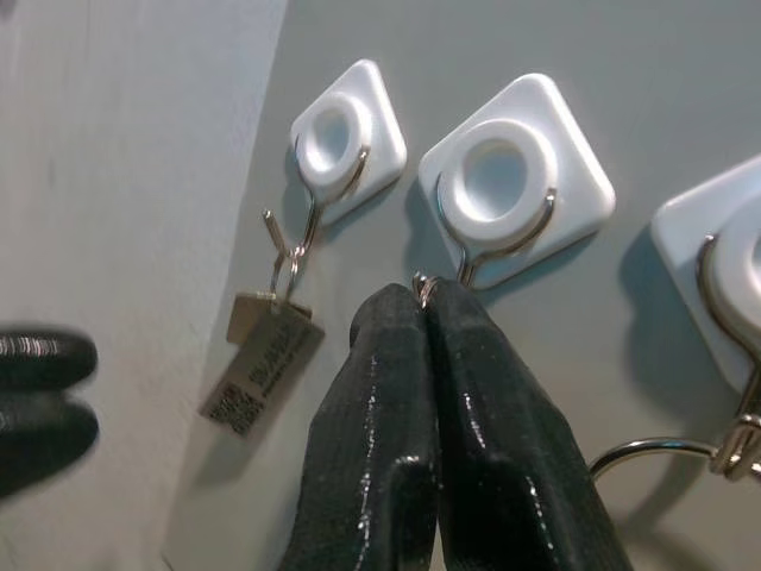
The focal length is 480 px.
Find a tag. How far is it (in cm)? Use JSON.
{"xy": [283, 339], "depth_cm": 16.2}
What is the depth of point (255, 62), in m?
0.199
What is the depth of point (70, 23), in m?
0.352
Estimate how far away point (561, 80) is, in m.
0.112
